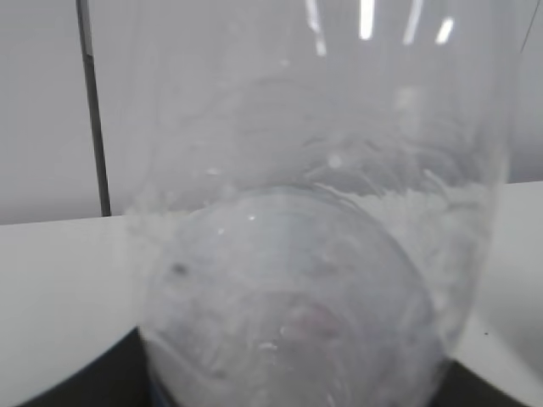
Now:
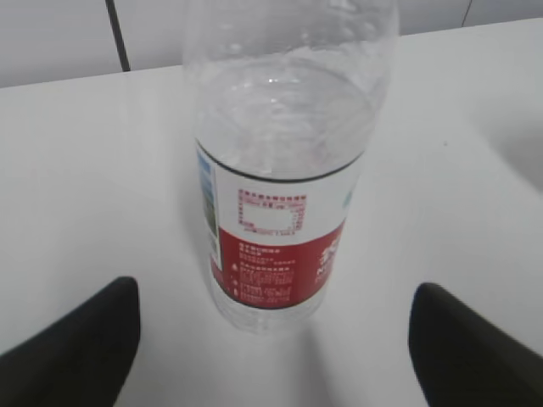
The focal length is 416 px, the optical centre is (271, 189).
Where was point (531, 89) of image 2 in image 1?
out of view
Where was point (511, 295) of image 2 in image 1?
out of view
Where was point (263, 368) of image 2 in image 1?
out of view
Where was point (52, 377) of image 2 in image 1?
on the gripper
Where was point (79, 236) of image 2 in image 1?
out of view
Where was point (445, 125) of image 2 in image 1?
[488, 298]
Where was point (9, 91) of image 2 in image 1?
out of view
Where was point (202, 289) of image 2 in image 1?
out of view
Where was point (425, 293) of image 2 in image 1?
on the gripper
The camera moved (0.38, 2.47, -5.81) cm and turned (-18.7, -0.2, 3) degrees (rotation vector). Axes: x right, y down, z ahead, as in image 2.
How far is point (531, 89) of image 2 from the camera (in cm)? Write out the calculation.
In image 1: out of view, so can't triangulate
Depth by eye ≈ 38.9 cm
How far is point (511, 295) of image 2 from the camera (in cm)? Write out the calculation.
In image 1: out of view, so can't triangulate
Depth by eye ≈ 24.4 cm
